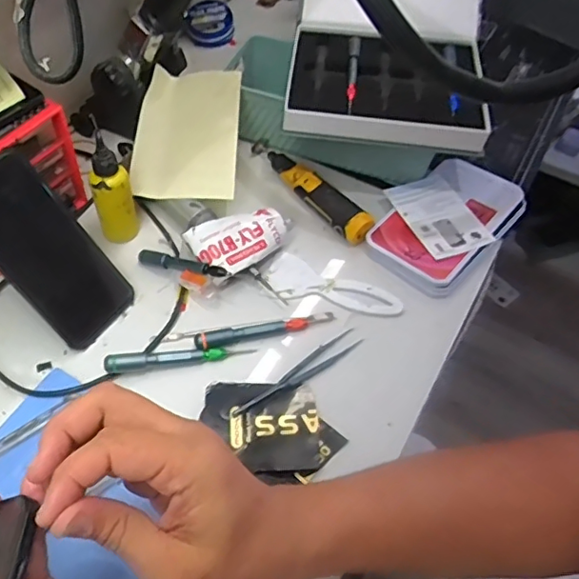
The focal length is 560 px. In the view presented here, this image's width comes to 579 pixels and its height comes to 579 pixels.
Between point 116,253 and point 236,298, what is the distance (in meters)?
0.13

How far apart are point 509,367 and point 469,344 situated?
0.11m

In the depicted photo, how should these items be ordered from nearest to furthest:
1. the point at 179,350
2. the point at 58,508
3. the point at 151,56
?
the point at 58,508
the point at 179,350
the point at 151,56

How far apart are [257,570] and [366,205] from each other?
1.386 feet

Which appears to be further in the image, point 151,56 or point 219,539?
point 151,56

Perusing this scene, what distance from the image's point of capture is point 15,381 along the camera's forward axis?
1.454 feet

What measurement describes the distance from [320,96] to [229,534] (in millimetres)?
433

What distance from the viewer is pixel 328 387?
464mm

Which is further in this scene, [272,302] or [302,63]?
[302,63]

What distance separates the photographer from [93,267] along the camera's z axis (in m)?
0.47

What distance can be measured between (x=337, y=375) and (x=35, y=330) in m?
0.27

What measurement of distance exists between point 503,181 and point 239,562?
476 millimetres

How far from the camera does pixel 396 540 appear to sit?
32.8 cm

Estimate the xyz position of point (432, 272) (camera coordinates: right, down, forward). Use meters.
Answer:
(0.129, -0.015, 0.527)

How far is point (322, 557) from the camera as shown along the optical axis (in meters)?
0.30

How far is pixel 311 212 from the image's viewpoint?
0.58 meters

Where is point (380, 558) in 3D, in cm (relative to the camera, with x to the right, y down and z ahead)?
(5.1, 15.4, 32.6)

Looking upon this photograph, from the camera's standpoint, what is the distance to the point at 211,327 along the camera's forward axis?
1.612 ft

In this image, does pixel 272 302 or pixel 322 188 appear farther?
pixel 322 188

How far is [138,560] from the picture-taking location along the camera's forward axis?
0.832 feet

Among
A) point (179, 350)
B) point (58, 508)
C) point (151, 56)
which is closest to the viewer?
point (58, 508)

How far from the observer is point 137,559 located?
0.833 feet

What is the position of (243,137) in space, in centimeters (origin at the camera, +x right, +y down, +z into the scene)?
(-5.3, -17.1, 62.9)
